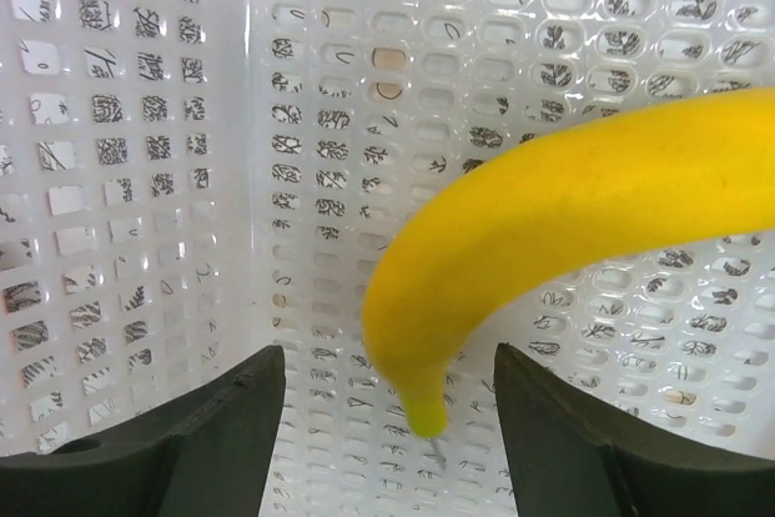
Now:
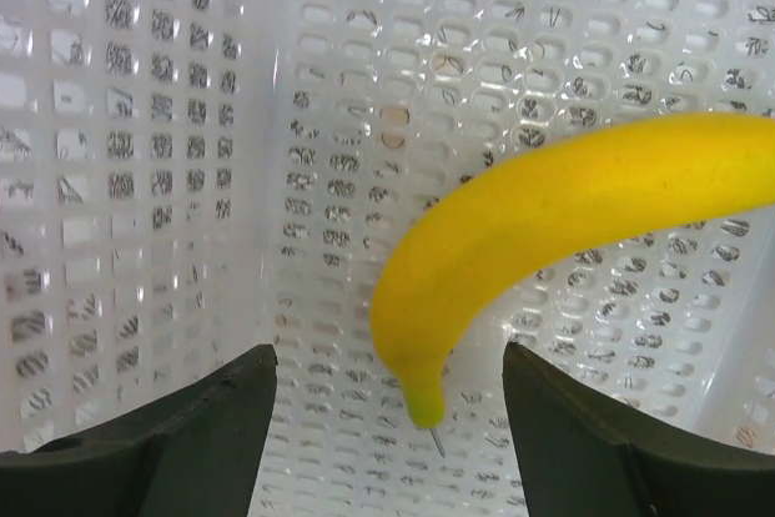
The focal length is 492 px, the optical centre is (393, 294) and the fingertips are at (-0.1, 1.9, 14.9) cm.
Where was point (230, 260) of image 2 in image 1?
[232, 230]
